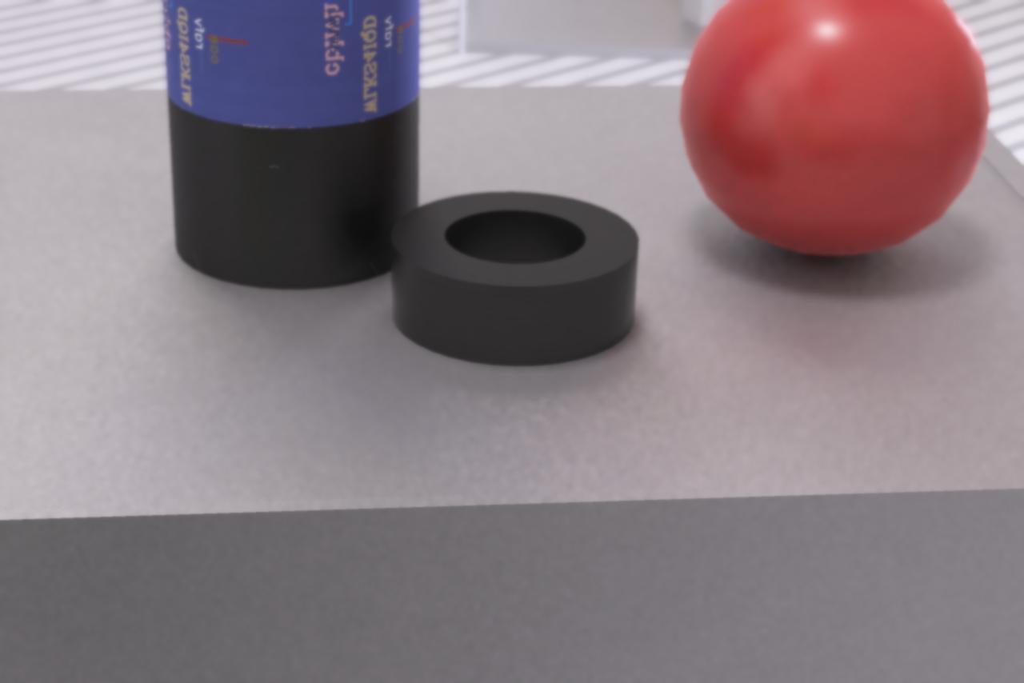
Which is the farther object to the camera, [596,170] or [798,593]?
[596,170]

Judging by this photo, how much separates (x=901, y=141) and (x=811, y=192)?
0.076 ft

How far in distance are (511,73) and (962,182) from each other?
6.267 feet

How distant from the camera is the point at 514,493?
0.373 m

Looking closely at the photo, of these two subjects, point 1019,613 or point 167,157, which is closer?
point 1019,613

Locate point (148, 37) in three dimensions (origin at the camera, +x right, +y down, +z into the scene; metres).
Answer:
(-0.456, -0.381, 2.443)

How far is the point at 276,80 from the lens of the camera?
0.434 m

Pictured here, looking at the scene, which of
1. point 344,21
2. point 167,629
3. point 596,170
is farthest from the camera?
point 596,170

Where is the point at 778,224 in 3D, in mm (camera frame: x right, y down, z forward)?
(63, -28, 461)

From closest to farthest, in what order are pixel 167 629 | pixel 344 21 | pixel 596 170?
pixel 167 629 < pixel 344 21 < pixel 596 170

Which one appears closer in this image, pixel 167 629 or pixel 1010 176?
pixel 167 629

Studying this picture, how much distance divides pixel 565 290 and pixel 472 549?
2.76 inches

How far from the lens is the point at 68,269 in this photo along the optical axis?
0.464m

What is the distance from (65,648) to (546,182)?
205 mm

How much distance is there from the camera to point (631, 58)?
241.7 cm

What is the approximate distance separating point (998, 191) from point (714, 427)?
0.167 m

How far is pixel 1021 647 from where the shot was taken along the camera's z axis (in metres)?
0.396

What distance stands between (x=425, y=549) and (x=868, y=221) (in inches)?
5.77

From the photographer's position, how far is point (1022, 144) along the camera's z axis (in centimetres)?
216.7

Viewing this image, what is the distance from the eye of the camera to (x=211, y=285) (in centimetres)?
45.7

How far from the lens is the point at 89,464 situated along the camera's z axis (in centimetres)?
37.9

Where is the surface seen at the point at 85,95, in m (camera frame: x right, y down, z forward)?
(-0.127, -0.073, 0.579)

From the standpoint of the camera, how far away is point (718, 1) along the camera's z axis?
250.3 cm
